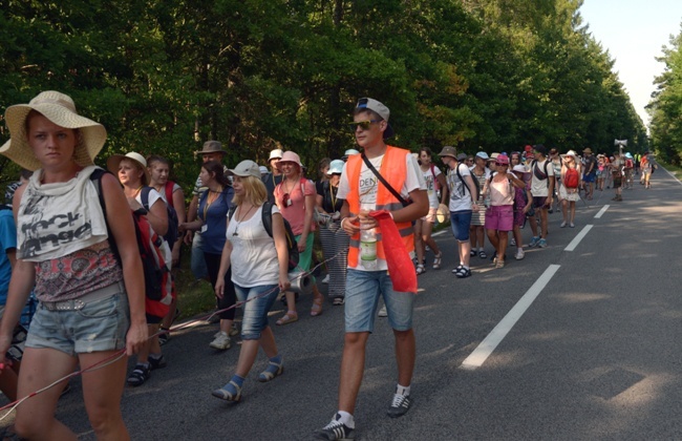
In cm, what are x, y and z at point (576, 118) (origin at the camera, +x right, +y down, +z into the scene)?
(1621, -704, 4431)

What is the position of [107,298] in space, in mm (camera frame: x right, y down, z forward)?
(-978, 328, 2699)

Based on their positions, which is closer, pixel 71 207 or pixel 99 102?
pixel 71 207

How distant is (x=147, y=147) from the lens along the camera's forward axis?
36.6 ft

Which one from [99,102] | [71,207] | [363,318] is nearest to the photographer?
[71,207]

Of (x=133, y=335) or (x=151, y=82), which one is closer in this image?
(x=133, y=335)

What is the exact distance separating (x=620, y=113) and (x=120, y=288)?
8375 cm

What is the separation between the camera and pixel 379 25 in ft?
75.0

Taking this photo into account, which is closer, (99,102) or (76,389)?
(76,389)

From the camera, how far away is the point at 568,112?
143 ft

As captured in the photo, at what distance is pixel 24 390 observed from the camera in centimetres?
262

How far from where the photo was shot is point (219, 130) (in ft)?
49.2

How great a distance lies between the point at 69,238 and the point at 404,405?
7.90 feet

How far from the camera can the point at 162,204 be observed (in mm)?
4953

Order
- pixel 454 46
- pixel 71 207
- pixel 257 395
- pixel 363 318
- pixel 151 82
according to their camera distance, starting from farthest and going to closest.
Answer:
pixel 454 46
pixel 151 82
pixel 257 395
pixel 363 318
pixel 71 207

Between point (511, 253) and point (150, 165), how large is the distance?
275 inches

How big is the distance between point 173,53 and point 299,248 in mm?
9384

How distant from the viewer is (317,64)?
17750 mm

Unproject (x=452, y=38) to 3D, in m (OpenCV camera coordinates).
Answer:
(4.44, -7.23, 25.58)

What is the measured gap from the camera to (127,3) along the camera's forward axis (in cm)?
1204

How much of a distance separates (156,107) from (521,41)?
106 feet

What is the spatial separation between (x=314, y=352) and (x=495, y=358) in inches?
61.6

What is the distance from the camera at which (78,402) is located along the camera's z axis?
465 cm
